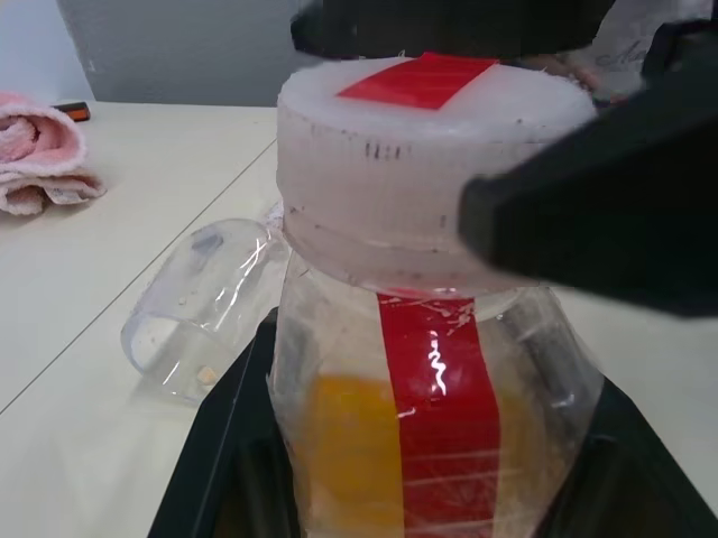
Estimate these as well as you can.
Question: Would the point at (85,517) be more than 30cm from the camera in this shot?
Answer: no

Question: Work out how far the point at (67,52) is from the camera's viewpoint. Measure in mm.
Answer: It's roughly 705mm from the lens.

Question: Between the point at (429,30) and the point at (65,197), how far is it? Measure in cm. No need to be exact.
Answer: Around 40cm, point to point.

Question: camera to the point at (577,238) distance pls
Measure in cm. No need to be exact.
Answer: 5cm.

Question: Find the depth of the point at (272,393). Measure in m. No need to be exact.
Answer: The depth is 0.06m.

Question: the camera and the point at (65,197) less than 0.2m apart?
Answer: no

